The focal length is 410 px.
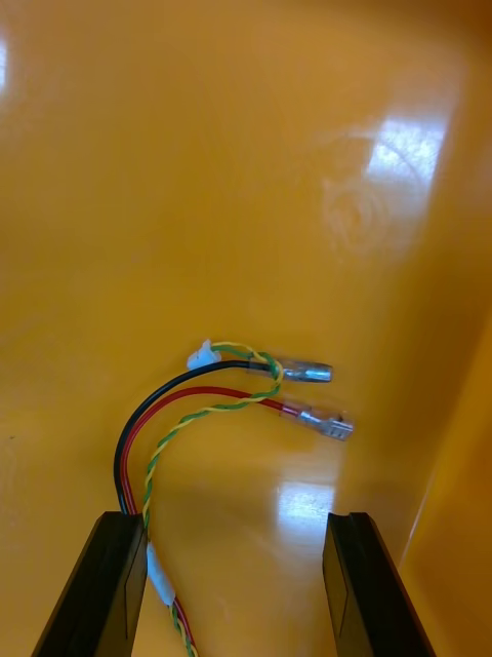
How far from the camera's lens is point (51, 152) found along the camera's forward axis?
94 millimetres

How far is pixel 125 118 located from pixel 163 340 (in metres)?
0.055

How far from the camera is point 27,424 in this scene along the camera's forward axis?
0.369 ft

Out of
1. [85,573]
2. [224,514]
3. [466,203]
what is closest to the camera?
[85,573]

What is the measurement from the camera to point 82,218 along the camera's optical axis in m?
0.099

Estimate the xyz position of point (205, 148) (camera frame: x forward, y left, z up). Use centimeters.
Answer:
(9.6, 0.8, 4.3)

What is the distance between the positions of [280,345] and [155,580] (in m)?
0.086

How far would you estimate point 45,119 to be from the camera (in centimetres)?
9.2

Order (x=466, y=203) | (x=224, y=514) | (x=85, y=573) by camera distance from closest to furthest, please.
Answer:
(x=85, y=573) → (x=466, y=203) → (x=224, y=514)

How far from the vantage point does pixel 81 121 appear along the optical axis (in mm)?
93

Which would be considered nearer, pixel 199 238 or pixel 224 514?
pixel 199 238

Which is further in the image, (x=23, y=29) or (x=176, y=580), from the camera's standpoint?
(x=176, y=580)

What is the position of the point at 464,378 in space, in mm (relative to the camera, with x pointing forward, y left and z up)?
(119, -67, -15)

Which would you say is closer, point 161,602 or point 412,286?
point 412,286

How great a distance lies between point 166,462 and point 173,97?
0.097m

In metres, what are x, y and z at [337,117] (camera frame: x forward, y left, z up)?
(0.097, -0.024, 0.051)

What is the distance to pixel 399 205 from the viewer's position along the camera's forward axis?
10.4 cm

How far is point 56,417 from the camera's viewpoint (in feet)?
0.370

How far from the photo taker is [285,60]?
0.093 metres

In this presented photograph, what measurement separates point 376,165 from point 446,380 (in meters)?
0.065

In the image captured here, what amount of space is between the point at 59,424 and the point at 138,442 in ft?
0.074

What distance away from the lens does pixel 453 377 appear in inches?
4.66
